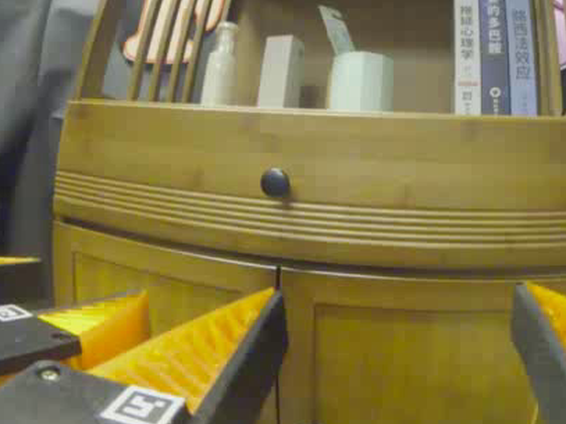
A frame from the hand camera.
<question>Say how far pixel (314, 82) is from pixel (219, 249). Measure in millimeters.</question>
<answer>Straight line: 477 mm.</answer>
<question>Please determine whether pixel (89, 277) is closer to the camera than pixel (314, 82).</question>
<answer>yep</answer>
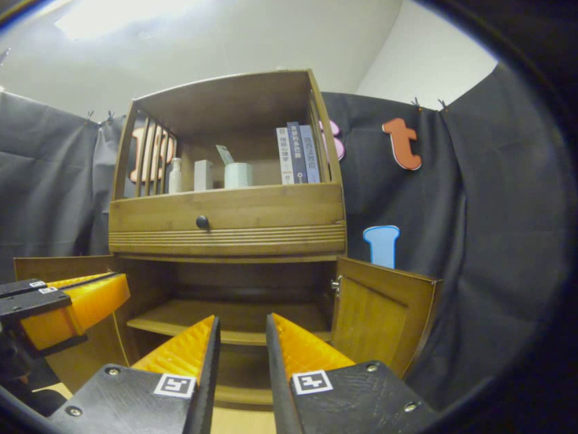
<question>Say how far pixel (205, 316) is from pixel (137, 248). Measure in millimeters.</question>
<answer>Straight line: 291 mm.</answer>
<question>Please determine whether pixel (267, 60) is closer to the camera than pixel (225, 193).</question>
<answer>nope</answer>
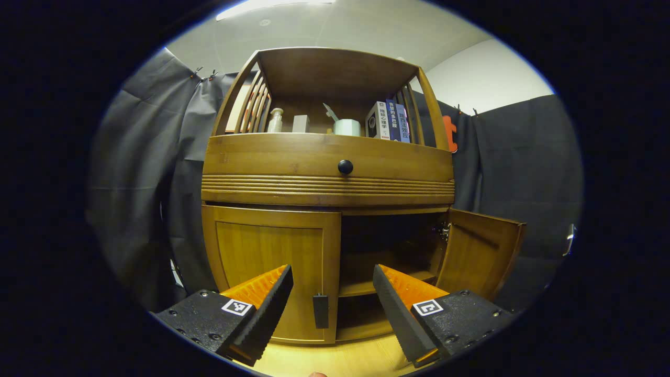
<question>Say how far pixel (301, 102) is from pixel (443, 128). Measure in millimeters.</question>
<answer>Straight line: 571 mm.</answer>
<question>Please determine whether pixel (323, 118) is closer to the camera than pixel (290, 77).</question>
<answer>nope</answer>
